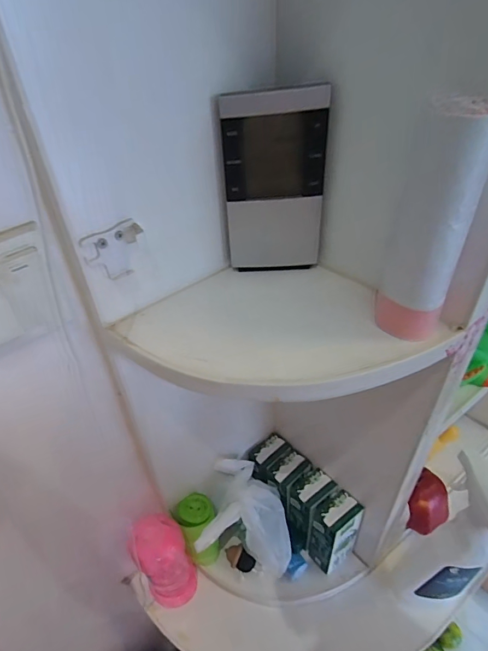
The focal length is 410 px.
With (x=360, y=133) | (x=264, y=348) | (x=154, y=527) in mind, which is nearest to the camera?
(x=360, y=133)

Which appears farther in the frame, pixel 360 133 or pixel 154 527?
pixel 154 527

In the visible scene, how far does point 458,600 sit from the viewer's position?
54.9 centimetres

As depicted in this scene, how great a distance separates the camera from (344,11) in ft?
0.980

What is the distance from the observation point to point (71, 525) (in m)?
0.475

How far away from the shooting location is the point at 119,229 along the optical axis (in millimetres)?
321

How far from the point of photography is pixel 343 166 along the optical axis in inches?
13.25

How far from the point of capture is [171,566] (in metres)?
0.526

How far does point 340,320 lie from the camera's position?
0.356 metres

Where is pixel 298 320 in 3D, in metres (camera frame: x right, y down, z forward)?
(0.046, -0.002, 0.372)

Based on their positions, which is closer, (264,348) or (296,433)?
(264,348)

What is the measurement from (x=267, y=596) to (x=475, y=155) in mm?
584

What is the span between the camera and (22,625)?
18.95 inches

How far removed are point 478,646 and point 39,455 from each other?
1.419 metres

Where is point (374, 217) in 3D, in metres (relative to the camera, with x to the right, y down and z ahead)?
(0.091, -0.074, 0.317)

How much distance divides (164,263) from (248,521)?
0.368 metres

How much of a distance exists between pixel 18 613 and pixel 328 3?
690mm

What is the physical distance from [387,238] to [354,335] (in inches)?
2.99

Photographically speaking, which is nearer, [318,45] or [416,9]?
[416,9]

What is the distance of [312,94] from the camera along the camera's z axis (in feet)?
1.041

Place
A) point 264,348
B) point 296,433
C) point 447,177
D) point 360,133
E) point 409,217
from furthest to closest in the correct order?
point 296,433, point 264,348, point 360,133, point 409,217, point 447,177

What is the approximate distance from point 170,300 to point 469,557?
0.439m

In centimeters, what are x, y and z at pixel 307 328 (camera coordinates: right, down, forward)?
(5.2, 0.5, 36.3)
